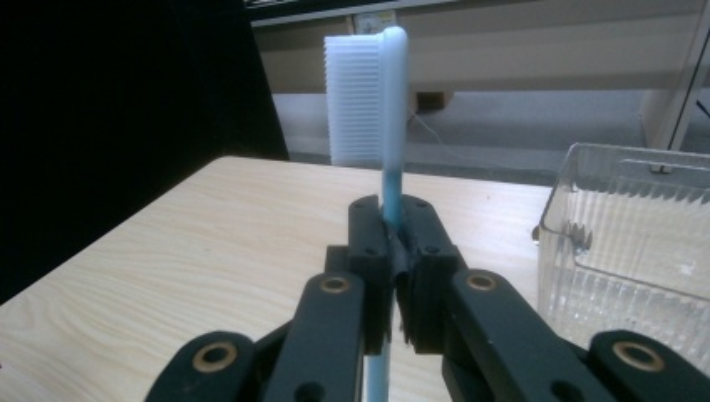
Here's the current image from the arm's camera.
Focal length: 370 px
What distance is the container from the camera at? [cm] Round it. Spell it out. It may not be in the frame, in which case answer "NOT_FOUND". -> Twenty-six centimetres
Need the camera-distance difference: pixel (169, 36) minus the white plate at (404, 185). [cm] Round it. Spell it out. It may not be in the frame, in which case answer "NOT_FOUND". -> NOT_FOUND
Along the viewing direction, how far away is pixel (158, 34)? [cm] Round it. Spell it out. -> One hundred twenty-six centimetres
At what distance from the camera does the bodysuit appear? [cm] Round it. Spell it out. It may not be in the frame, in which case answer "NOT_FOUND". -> NOT_FOUND
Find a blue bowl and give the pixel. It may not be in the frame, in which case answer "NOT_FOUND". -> NOT_FOUND
